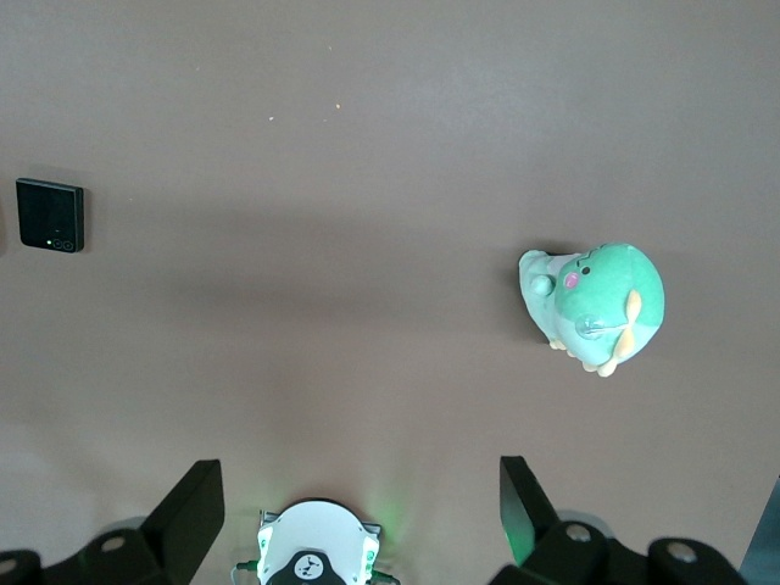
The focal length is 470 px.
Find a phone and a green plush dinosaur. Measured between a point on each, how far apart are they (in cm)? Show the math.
Phone: at (49, 216), depth ~ 58.3 cm
Green plush dinosaur: at (594, 304), depth ~ 44.4 cm
Gap in the image plane ~ 62.8 cm
Depth gap = 58.3 - 44.4 = 13.9 cm
Distance = sqrt(gap in the image plane**2 + depth gap**2) = sqrt(62.8**2 + 13.9**2) = 64.3 cm
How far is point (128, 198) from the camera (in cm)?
59.0
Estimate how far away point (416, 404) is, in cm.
67.0
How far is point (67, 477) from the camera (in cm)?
72.3
